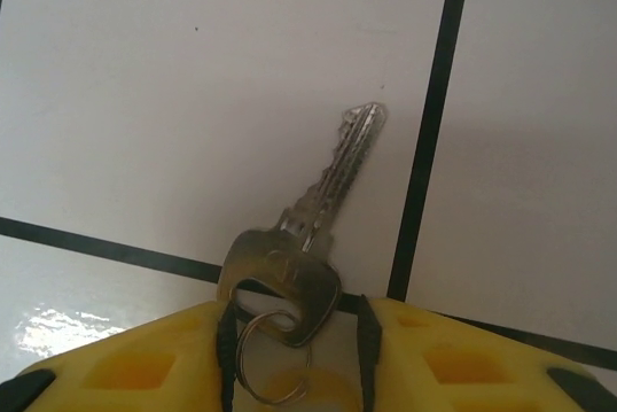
- Let me know the depth of the key at (317, 222). Reply in plain English.
- The picture puts the key at (317, 222) at a depth of 9 cm.
- Tell me the horizontal and vertical moves to align the end effector with the key at (317, 222). Reply in plain English.
- To face the key at (317, 222) head-on, the hand should translate 0 cm right and 2 cm up.
